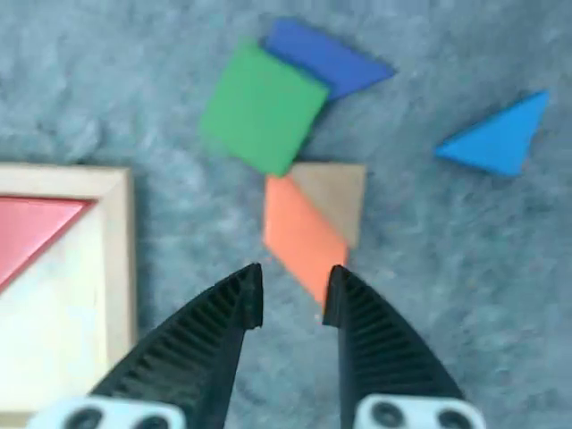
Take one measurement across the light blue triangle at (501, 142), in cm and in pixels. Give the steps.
True size ≈ 2.5 cm
Opposite edges: (489, 118), (518, 173)
Size in pixels = √((518 − 489)² + (173 − 118)²) = 62 px
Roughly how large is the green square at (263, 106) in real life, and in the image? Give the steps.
True size ≈ 3.7 cm
Opposite edges: (236, 156), (287, 65)
Size in pixels = √((287 − 236)² + (156 − 65)²) = 104 px
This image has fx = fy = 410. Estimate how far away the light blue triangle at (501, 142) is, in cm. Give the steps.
Distance = focal length × true size ÷ size in pixels = 410 × 2.5 ÷ 62 = 16.5 cm
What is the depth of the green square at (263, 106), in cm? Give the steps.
Distance = focal length × true size ÷ size in pixels = 410 × 3.7 ÷ 104 = 14.6 cm
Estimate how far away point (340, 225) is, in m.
0.166
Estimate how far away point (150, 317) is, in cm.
17.8
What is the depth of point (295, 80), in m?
0.143
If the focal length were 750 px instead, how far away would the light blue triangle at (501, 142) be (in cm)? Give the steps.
Distance = focal length × true size ÷ size in pixels = 750 × 2.5 ÷ 62 = 30.2 cm
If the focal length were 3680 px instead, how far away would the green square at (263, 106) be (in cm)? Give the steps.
Distance = focal length × true size ÷ size in pixels = 3680 × 3.7 ÷ 104 = 130.9 cm
